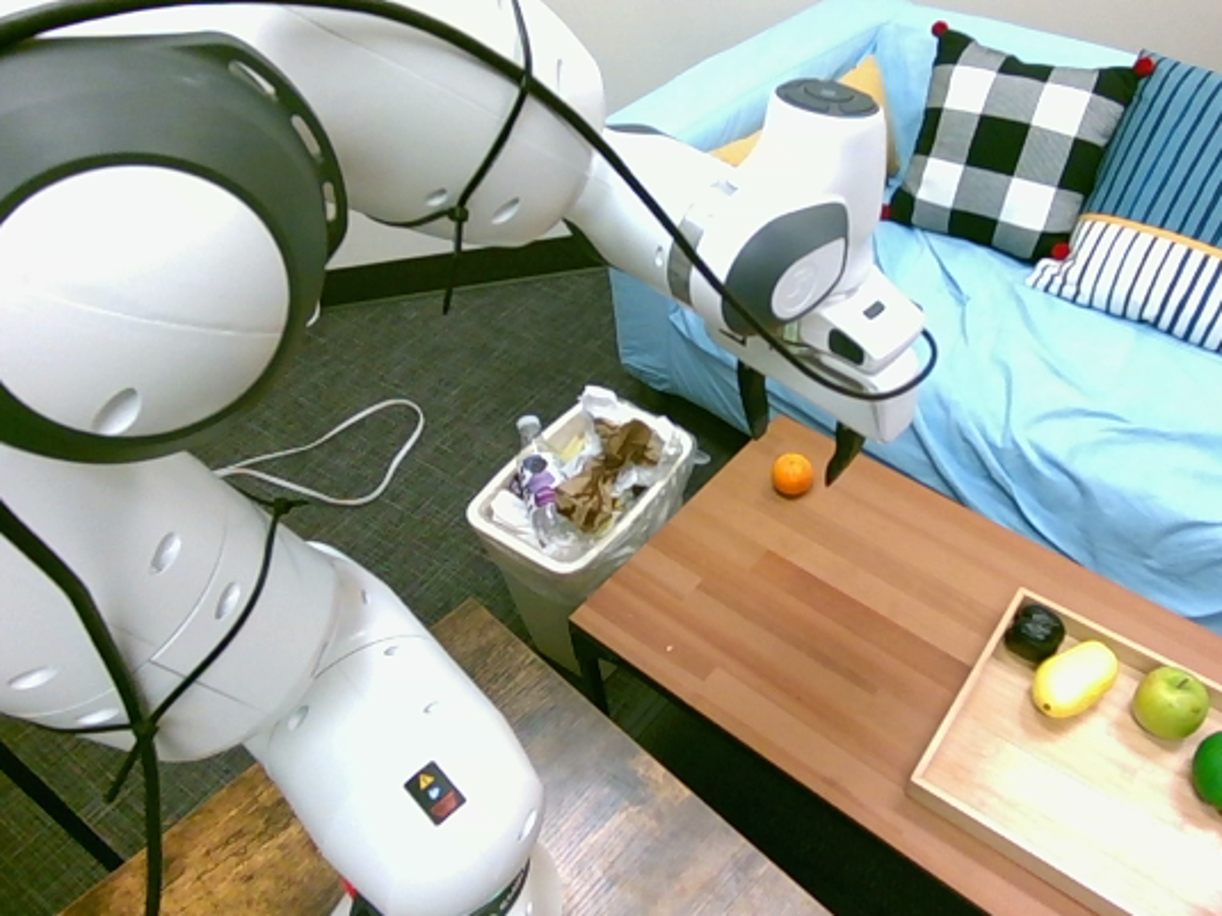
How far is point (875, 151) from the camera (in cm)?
60.5
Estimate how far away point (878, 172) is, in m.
0.618
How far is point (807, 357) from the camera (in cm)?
74.1
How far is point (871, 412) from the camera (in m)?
0.721
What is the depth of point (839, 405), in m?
0.745
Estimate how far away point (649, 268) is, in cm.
61.9
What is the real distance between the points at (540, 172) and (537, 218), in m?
0.029
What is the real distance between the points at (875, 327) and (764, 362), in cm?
13.7
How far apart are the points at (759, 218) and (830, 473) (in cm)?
31.3
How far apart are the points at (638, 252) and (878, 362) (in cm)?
19.4
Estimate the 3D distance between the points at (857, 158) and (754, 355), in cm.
22.7
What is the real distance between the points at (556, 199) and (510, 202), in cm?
2.1
